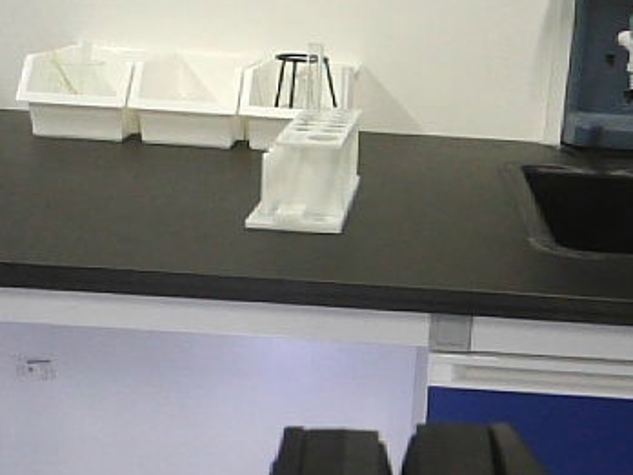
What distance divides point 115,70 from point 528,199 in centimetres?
75.9

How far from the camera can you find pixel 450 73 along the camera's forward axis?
1.47 metres

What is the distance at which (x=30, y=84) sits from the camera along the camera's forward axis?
52.96 inches

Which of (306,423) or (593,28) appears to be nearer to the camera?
(306,423)

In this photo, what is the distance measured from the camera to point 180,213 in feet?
3.23

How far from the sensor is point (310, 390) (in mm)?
1197

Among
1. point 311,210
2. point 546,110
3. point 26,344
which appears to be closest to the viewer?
point 311,210

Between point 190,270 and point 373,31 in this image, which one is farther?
point 373,31

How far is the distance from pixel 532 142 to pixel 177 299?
82.9 cm

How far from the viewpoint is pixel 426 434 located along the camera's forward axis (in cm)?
10.7

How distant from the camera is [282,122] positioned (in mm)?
1297

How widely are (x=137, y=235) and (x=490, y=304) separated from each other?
356 mm

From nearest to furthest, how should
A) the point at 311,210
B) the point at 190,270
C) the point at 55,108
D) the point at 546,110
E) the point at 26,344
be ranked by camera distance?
the point at 190,270 → the point at 311,210 → the point at 26,344 → the point at 55,108 → the point at 546,110

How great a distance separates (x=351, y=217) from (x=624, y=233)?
0.50 meters

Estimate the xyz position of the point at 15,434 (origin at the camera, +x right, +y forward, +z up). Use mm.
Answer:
(-404, 1266, -267)

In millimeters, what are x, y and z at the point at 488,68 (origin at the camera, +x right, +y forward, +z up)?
(280, 1460, 276)

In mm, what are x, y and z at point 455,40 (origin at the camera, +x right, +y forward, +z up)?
(225, 1455, 318)

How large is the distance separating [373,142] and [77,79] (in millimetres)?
468

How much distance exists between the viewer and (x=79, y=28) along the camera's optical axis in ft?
5.01

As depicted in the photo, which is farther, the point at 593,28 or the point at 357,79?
the point at 357,79

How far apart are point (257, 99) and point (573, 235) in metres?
0.51

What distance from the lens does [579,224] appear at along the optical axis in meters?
1.29

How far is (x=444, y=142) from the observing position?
4.691ft
